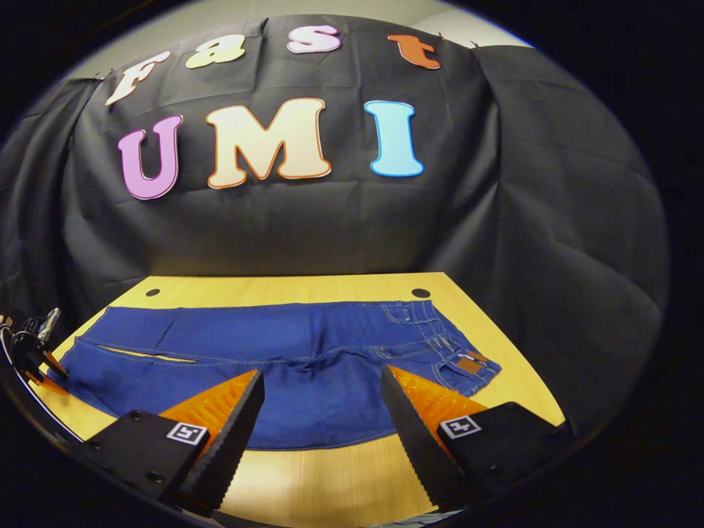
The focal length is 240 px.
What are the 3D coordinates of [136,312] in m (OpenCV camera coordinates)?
(-0.594, 0.151, 0.444)

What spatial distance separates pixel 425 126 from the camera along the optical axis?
2.178 ft

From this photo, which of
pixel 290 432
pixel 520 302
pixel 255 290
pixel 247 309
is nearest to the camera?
pixel 290 432

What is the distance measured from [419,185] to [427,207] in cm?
8.7

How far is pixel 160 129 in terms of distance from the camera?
17.68 inches

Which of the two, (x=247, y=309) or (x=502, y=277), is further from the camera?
(x=502, y=277)

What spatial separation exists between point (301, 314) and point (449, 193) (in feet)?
2.224

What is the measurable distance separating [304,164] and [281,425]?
704 mm

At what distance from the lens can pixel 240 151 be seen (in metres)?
0.570

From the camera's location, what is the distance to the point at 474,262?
0.894 metres

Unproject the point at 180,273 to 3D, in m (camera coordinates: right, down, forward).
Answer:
(-0.591, 0.033, 0.670)

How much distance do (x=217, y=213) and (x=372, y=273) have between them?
55.7 cm

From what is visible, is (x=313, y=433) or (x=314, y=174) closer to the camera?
(x=313, y=433)

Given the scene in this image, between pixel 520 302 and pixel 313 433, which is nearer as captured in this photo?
pixel 313 433

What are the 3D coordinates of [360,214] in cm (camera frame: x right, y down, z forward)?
(2.9, -17.4, 72.5)

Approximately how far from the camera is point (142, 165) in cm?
48.3

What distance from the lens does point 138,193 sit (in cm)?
51.3

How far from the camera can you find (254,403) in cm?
10.6

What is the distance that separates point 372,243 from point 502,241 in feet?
1.842

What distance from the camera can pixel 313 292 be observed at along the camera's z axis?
0.648 metres

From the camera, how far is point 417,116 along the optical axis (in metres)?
0.644

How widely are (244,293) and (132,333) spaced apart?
35.2 cm

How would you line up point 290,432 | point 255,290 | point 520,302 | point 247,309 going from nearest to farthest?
point 290,432 < point 247,309 < point 255,290 < point 520,302
